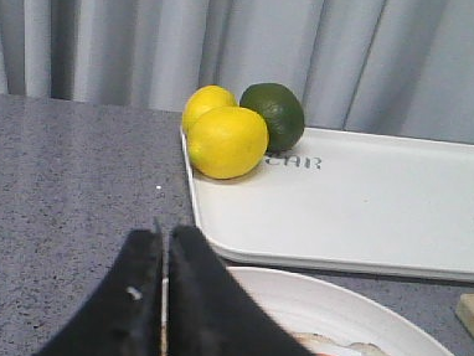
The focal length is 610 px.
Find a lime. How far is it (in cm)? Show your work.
Location: (274, 101)
Opposite edges: (258, 84), (295, 144)
Size in the image = sqrt((295 - 258)^2 + (144 - 84)^2) = 70 px
Physical size ≈ 7.2 cm
Distance from the camera = focal length * physical size / size in the image = 610 * 7.2 / 70 = 62.7 cm
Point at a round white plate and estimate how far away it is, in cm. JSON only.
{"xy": [304, 303], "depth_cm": 37.3}
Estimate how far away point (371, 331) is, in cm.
35.5
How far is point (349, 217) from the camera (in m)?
0.51
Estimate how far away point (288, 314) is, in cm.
37.1
